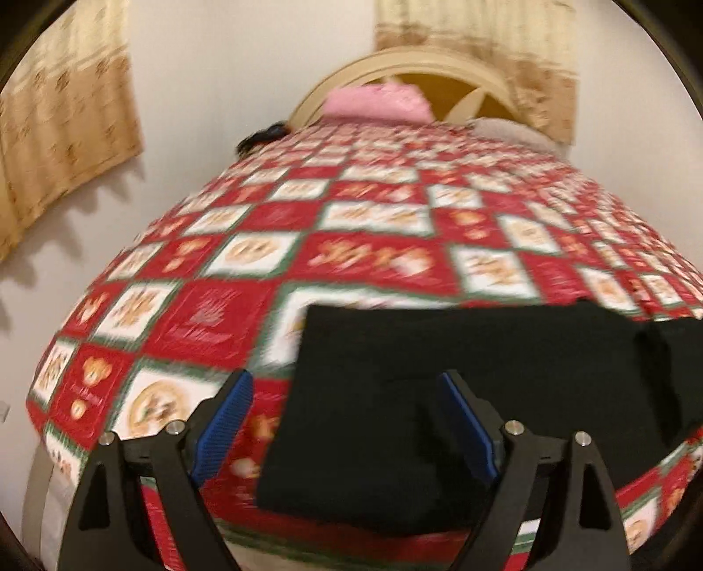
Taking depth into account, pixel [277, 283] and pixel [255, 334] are 53 mm apart.
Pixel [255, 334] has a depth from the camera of 172 mm.
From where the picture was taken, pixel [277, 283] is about 211 mm away.
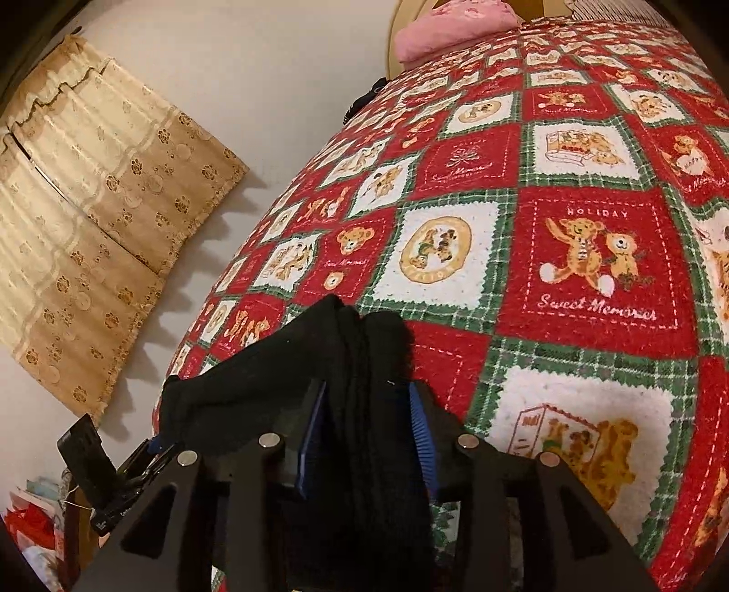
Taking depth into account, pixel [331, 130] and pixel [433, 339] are 1891 mm apart.
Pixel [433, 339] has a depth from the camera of 129 mm.
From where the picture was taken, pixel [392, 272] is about 173 mm away.
